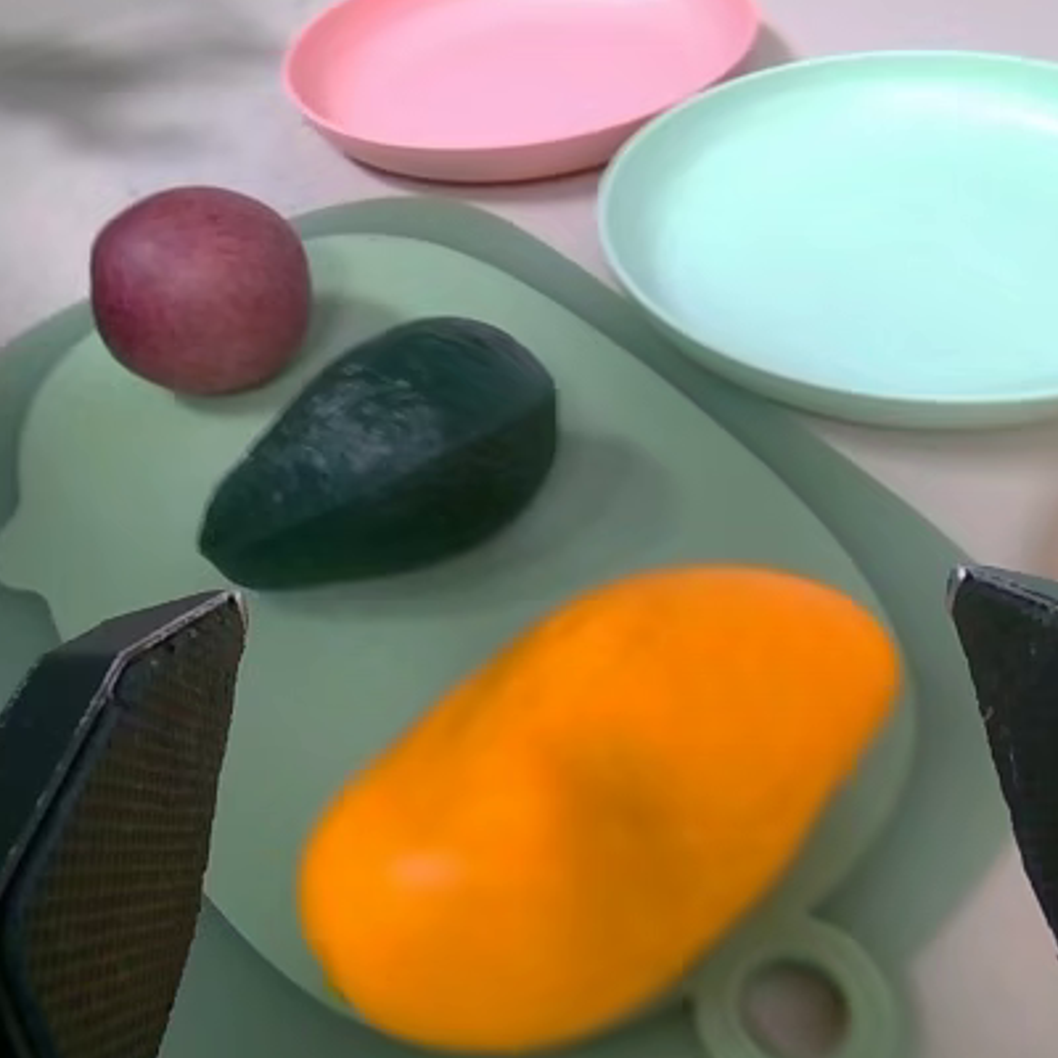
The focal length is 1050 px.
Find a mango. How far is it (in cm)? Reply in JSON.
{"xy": [596, 797], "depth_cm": 15.6}
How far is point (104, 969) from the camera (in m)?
0.067
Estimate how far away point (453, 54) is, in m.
0.464
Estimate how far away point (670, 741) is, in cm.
16.2
